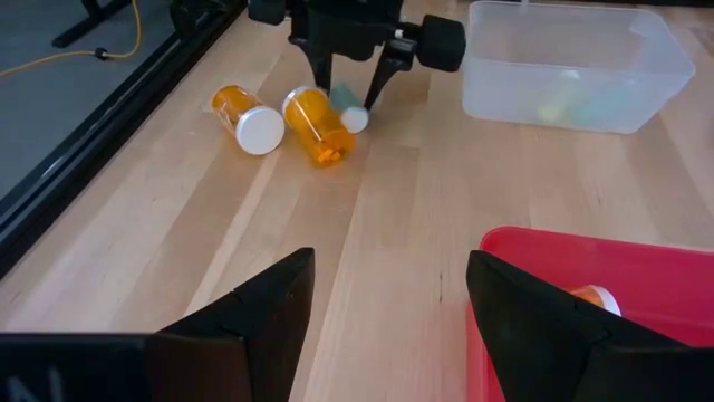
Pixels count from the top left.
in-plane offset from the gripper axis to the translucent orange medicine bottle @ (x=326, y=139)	4.1 cm left, 0.1 cm up
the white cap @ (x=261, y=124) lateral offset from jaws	9.9 cm left
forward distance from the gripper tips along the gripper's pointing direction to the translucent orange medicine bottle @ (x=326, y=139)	22.2 cm
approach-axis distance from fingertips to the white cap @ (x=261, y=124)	23.1 cm
